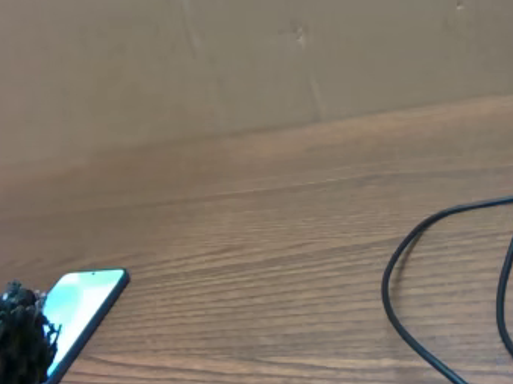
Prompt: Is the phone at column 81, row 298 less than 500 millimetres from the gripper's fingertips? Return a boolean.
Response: true

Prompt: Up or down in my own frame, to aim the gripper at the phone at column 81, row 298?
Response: down

